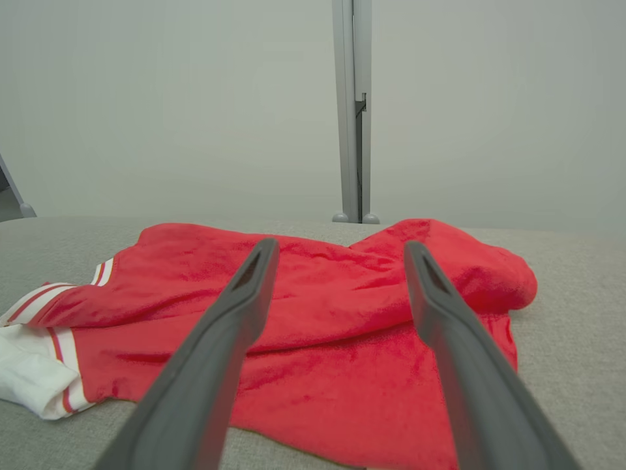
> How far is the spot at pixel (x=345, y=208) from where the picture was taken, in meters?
Around 0.722 meters
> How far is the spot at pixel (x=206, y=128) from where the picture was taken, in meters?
Around 0.717 meters
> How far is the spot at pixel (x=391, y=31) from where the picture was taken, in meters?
Around 0.531 meters
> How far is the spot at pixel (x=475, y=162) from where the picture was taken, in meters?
Around 0.595 meters
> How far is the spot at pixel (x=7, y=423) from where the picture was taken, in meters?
Around 0.211 meters
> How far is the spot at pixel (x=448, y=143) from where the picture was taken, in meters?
Around 0.591 meters
